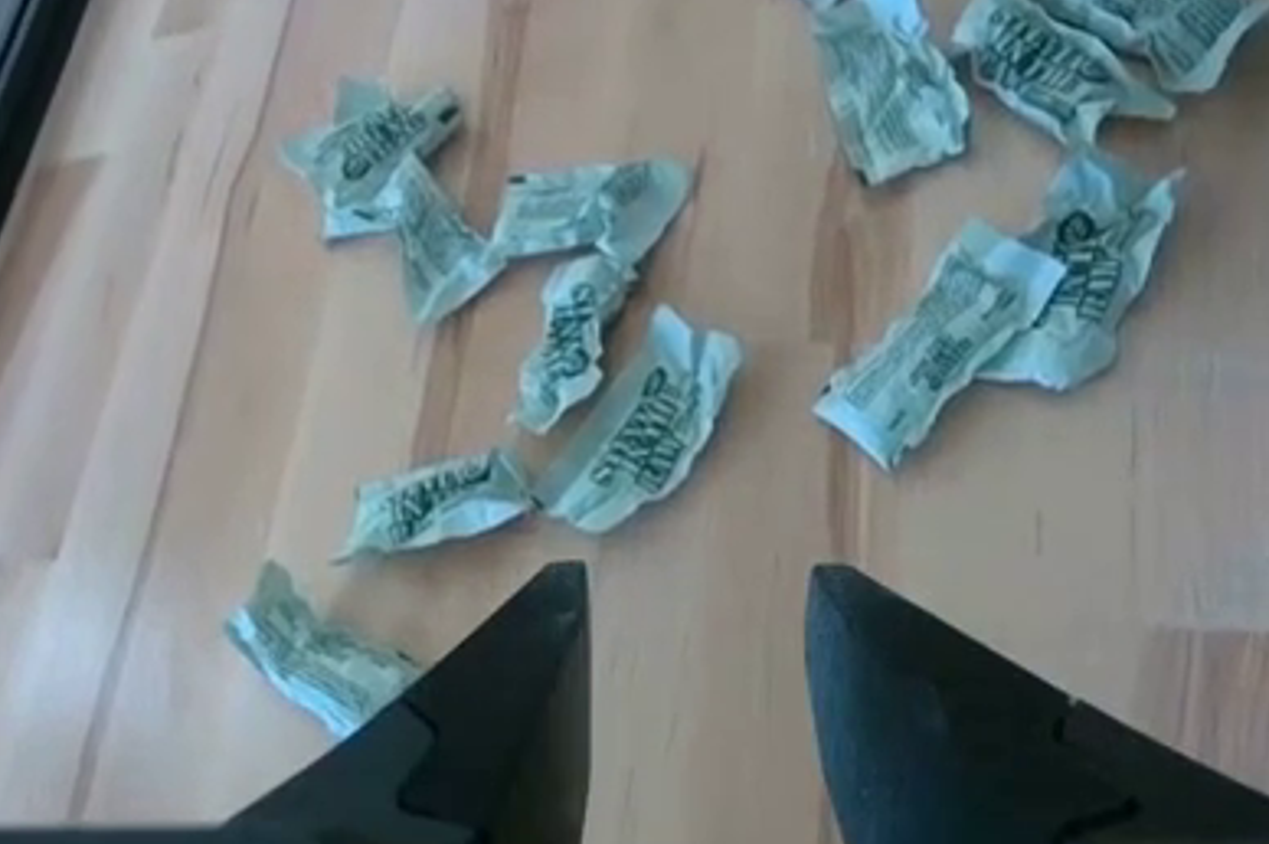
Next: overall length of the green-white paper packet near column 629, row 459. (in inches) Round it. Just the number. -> 2
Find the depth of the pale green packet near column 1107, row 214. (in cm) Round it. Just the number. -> 22
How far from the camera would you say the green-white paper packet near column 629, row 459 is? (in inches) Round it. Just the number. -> 10
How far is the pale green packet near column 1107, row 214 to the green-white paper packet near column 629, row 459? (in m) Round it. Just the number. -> 0.12
